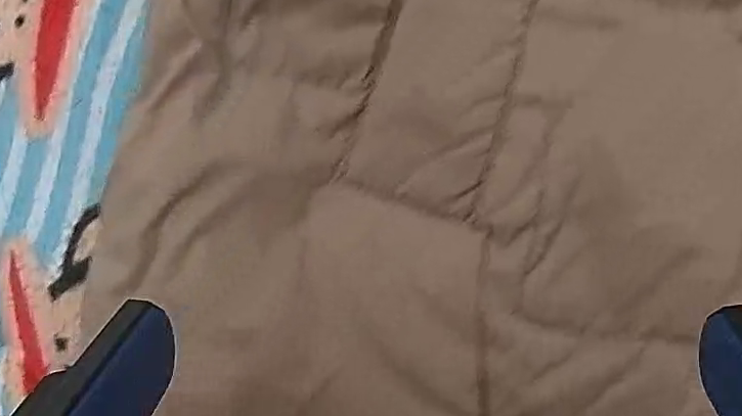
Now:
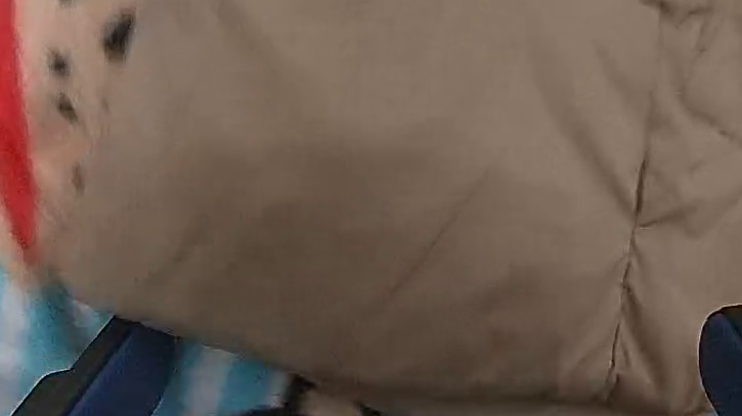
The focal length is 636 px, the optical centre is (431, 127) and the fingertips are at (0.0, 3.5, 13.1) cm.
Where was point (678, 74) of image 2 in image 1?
[509, 292]
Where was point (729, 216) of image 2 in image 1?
[595, 406]
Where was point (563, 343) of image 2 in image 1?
out of view
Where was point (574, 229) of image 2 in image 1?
out of view
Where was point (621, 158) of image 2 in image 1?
[452, 379]
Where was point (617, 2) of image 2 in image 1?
[443, 239]
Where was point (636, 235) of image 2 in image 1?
out of view
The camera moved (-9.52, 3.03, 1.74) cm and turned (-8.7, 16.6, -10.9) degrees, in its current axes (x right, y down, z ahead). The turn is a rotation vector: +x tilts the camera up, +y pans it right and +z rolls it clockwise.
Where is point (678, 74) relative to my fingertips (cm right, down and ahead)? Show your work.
Match in image 1: (509, 292)
Lens distortion: small
Corrected for the turn = (509, 292) rotated by (8.7, -16.6, 10.9) degrees = (301, 187)
Shift in x = 301 − 678 = -377 px
Pixels from centre = 301 − 431 = -130 px
Depth = (focal length × move right − pixels from centre × move ahead) ÷ shift = (636 × (-9.52) − (-130) × 1.74) ÷ (-377) = (-6054.72 − (-226.2)) ÷ (-377) = -5828.52 ÷ (-377) = 15.5 cm
Right of the camera ≈ 6.3 cm
Down from the camera ≈ -1.4 cm
From the fingertips = (right, down, depth) − fingertips = (6.3, -1.4, 15.5) − (0.0, 3.5, 13.1) = (6.3, -4.9, 2.4) cm
Would the fingertips close on that exact spot? no
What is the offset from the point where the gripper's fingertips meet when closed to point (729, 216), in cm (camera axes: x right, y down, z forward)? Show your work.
Match in image 1: (595, 406)
Lens distortion: significant, but it mostly cancels in the depth
Corrected for the turn = (595, 406) rotated by (8.7, -16.6, 10.9) degrees = (362, 300)
Shift in x = 362 − 729 = -367 px
Pixels from centre = 362 − 431 = -69 px
Depth = (focal length × move right − pixels from centre × move ahead) ÷ shift = (636 × (-9.52) − (-69) × 1.74) ÷ (-367) = (-6054.72 − (-120.06)) ÷ (-367) = -5934.66 ÷ (-367) = 16.2 cm
Right of the camera ≈ 8.3 cm
Down from the camera ≈ 2.5 cm
From the fingertips = (right, down, depth) − fingertips = (8.3, 2.5, 16.2) − (0.0, 3.5, 13.1) = (8.3, -1.0, 3.1) cm
Would the fingertips close on that exact spot? no
